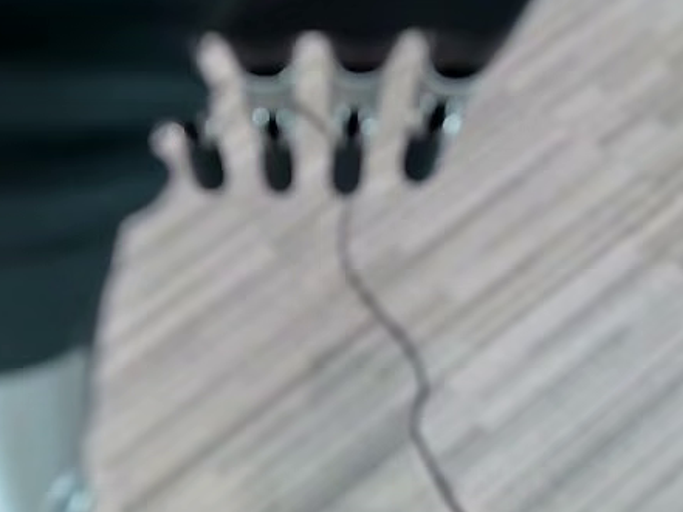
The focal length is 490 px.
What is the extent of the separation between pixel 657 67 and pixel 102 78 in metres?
0.95

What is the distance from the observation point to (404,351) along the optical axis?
0.64 metres

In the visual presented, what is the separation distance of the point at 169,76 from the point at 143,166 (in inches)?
1.10

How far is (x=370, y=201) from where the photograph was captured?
76.0 cm

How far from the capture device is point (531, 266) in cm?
67.0

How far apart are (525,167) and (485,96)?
16.1 centimetres

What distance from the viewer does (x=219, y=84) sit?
94.3cm

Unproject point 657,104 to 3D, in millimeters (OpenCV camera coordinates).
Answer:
(483, -232, 778)

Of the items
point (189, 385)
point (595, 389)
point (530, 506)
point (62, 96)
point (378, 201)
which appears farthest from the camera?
point (378, 201)

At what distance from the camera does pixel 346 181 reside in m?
0.14

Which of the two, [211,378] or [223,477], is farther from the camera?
[211,378]

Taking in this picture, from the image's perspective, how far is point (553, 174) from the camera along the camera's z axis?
740 mm

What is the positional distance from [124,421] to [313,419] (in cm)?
25.7

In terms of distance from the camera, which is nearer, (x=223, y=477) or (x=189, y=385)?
(x=223, y=477)

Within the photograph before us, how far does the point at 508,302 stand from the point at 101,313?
61.6cm

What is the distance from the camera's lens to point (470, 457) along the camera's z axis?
0.56 m

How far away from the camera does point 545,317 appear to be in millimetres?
633

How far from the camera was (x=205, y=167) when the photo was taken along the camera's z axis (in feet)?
0.47

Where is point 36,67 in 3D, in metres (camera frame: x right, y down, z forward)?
(-0.052, -0.032, 0.083)

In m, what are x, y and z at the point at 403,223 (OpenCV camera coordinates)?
(0.092, -0.048, 0.732)

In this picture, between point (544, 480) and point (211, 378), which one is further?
point (211, 378)

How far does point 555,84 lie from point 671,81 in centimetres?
16.9

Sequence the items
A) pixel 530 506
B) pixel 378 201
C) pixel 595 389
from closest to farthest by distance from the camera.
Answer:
pixel 530 506, pixel 595 389, pixel 378 201
